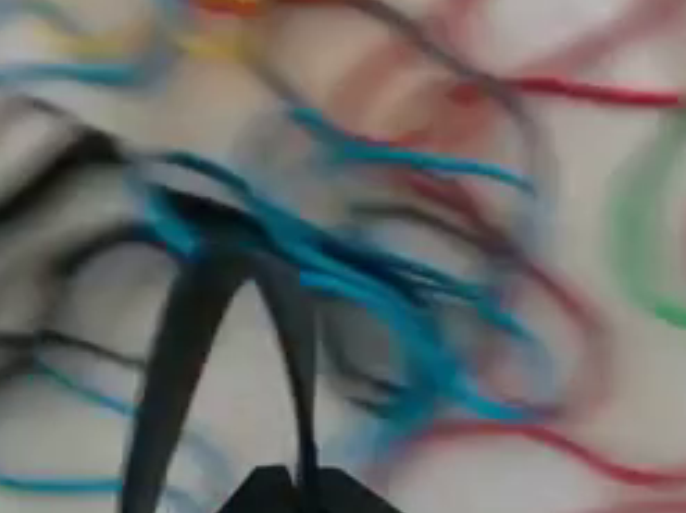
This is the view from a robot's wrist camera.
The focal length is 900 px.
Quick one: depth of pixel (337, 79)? I'd say 22.5 centimeters.
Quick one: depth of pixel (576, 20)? I'd say 22.2 centimeters.
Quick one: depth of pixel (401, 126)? I'd say 21.7 centimeters.
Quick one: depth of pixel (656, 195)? I'd say 20.1 centimeters.
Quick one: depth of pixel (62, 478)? I'd say 19.3 centimeters.
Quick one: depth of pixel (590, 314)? I'd say 19.2 centimeters.
